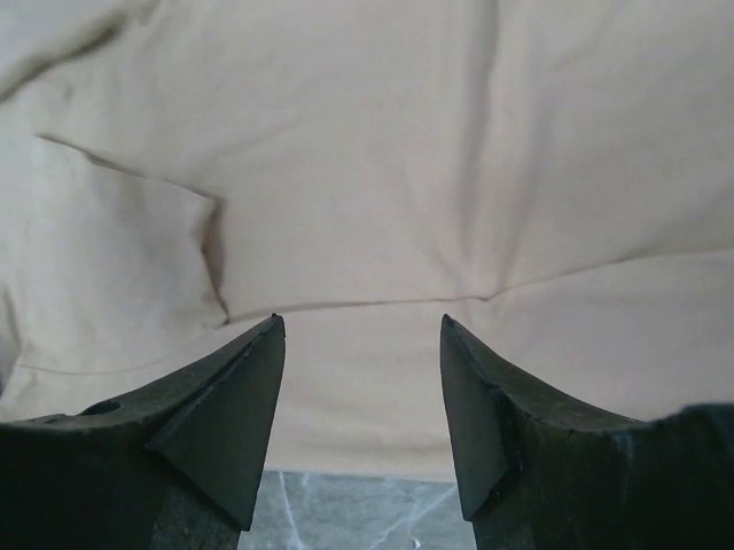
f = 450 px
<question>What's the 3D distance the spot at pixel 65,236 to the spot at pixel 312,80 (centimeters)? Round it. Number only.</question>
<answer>24</answer>
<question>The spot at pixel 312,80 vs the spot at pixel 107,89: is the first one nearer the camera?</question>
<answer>Yes.</answer>
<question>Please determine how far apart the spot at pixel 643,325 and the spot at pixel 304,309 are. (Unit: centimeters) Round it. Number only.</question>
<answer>19</answer>
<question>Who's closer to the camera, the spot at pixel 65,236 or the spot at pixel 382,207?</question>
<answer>spot at pixel 382,207</answer>
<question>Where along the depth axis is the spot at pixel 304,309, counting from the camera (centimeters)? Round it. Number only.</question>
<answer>29</answer>
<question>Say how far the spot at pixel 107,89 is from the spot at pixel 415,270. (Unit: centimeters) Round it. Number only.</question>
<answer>26</answer>
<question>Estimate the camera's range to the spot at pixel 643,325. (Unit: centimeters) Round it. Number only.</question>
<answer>22</answer>
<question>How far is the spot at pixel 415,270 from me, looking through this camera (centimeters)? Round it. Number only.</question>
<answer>26</answer>
